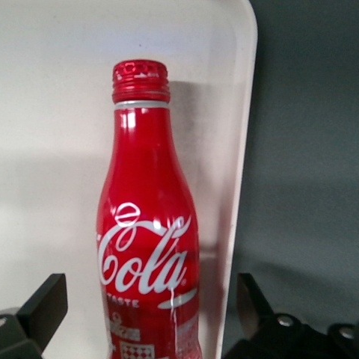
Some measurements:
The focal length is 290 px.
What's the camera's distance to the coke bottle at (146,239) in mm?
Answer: 130 mm
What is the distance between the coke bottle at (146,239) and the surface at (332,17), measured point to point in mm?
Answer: 159 mm
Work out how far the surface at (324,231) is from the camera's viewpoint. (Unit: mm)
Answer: 175 mm
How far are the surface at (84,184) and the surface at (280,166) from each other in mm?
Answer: 123 mm
